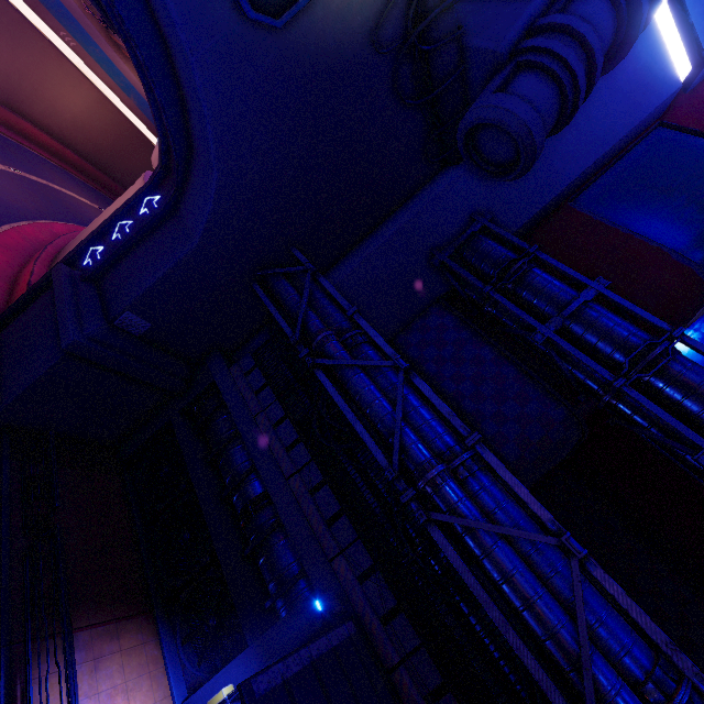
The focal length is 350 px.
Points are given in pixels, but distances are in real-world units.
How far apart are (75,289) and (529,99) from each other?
50.4 feet

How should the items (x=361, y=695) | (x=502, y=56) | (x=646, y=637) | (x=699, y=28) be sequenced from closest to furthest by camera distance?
(x=361, y=695) → (x=646, y=637) → (x=502, y=56) → (x=699, y=28)

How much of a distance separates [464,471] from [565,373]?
5.96 meters

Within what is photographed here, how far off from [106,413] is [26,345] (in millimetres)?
3220

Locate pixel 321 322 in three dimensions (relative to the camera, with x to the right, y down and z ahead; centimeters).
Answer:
(-96, -92, 1116)

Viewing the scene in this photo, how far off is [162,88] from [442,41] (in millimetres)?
8453

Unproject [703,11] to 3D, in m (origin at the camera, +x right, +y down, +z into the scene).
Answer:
(14.27, -13.83, 14.30)

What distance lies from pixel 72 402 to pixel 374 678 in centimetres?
1189

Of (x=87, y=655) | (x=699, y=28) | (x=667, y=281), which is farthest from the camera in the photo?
(x=699, y=28)

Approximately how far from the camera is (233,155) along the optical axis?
10000mm

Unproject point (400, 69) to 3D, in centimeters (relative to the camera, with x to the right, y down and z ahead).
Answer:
(153, -884, 1102)

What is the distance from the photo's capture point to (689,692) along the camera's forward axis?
5.89m

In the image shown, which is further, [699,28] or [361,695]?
[699,28]

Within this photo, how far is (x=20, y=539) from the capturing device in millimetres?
9203

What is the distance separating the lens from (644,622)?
5.77m

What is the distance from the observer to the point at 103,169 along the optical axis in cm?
3969

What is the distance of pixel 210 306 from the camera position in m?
12.8

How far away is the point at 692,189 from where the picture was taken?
13.9 meters

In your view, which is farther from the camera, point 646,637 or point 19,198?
point 19,198

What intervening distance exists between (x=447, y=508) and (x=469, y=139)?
10.9 m

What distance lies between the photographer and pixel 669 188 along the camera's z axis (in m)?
14.2

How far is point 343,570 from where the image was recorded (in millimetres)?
9039

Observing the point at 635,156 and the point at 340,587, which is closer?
the point at 340,587
